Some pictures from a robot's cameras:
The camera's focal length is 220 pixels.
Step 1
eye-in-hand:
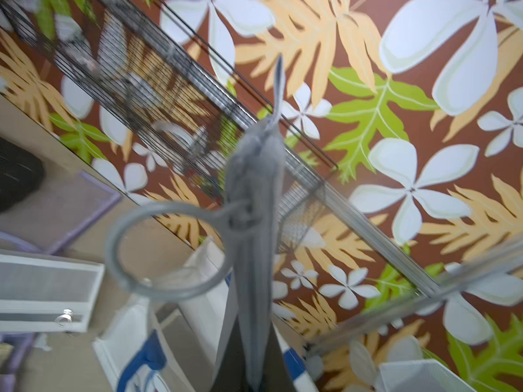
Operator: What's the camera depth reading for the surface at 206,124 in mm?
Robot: ~479 millimeters
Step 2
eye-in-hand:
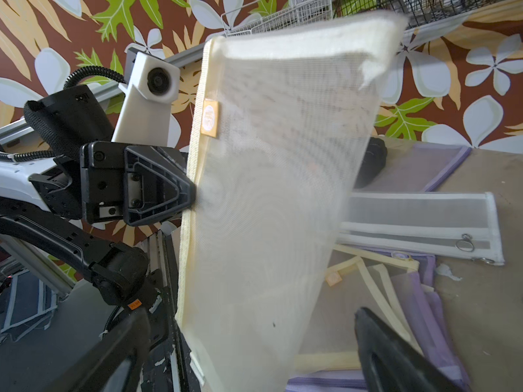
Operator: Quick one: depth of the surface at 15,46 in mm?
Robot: ~446 millimeters
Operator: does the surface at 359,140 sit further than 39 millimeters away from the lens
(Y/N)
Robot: Y
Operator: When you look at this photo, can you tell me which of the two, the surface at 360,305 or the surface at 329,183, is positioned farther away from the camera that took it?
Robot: The surface at 360,305
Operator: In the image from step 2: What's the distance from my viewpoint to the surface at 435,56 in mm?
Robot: ~507 millimeters
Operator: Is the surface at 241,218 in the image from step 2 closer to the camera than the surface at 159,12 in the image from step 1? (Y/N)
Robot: Y
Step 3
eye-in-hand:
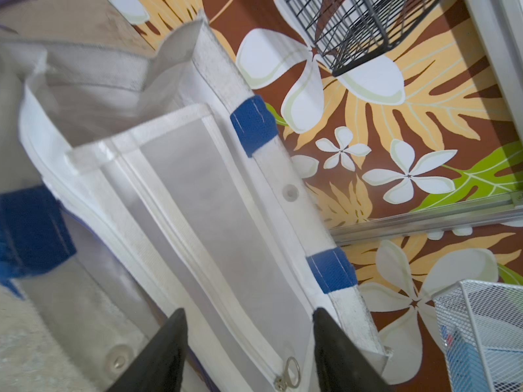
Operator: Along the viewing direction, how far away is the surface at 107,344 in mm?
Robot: ~101 millimeters
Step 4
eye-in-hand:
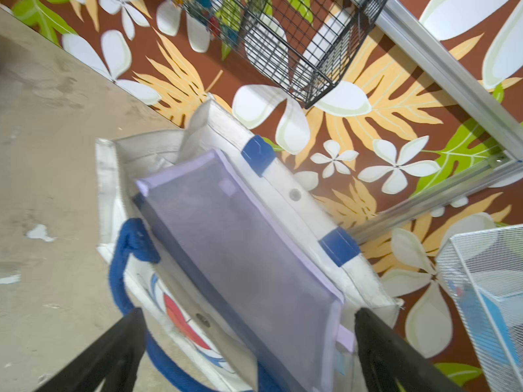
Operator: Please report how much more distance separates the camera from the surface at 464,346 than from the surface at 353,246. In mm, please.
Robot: ~94 millimeters
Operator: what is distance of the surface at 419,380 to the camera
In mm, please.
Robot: ~64 millimeters
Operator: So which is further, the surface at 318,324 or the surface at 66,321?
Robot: The surface at 66,321
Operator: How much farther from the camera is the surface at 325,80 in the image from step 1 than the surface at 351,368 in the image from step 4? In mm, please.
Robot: 193 millimeters
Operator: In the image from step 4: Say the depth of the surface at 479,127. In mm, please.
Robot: ~400 millimeters
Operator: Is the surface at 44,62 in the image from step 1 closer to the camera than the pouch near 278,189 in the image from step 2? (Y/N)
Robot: N
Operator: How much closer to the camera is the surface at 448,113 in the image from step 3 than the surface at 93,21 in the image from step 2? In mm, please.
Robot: 162 millimeters
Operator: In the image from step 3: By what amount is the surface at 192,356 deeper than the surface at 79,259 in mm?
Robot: ~32 millimeters
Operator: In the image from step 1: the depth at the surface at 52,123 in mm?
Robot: ~561 millimeters
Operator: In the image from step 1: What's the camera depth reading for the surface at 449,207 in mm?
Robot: ~460 millimeters
